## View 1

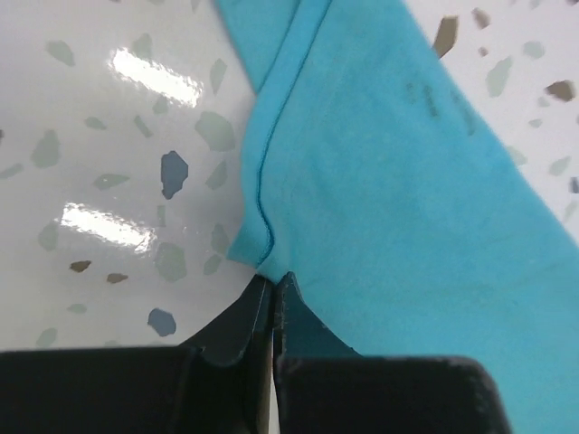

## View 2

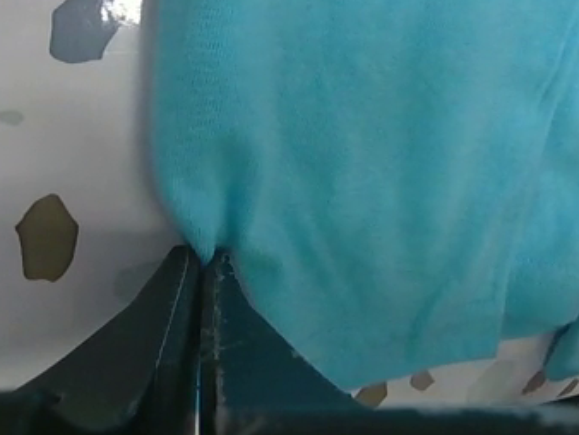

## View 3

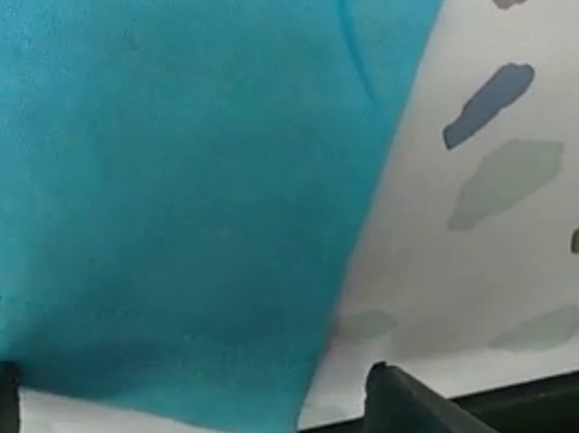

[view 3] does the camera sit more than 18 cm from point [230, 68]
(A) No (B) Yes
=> A
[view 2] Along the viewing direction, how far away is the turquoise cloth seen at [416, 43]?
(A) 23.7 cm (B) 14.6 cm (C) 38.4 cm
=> B
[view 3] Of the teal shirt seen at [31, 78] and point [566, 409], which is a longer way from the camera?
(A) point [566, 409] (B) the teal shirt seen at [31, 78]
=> A
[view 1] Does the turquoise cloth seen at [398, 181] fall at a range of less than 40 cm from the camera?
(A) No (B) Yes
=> B
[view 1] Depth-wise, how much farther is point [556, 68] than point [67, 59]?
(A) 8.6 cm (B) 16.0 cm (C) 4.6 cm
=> C
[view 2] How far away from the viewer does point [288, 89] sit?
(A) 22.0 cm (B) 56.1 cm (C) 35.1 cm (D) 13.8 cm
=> D
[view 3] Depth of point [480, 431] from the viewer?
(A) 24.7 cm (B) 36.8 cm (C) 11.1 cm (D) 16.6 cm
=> C
